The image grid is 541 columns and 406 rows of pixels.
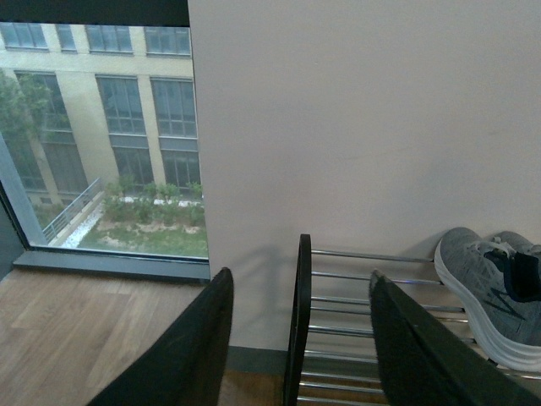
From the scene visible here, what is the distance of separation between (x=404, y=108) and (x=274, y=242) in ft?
1.040

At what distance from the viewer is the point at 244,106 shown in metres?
0.505

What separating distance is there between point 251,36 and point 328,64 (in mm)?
111

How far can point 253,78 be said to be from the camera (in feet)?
1.582

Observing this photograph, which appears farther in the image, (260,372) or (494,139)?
(260,372)

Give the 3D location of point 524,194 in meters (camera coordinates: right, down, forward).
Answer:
(0.405, -0.020, 0.532)

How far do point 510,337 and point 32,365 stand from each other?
1094 millimetres

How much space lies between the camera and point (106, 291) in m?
1.143

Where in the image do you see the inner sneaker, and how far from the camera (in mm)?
(473, 280), 481 mm

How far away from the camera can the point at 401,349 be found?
79 mm

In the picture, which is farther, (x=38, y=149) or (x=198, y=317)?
(x=38, y=149)

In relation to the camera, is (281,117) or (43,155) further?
(43,155)

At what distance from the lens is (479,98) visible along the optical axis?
0.472 m

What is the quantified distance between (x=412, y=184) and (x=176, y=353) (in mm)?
546

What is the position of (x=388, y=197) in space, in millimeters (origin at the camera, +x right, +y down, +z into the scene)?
(197, -16, 562)

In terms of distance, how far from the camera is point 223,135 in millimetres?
534

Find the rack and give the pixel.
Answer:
[347,305]

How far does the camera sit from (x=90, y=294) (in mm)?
1131

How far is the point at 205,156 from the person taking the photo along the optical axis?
0.557 m
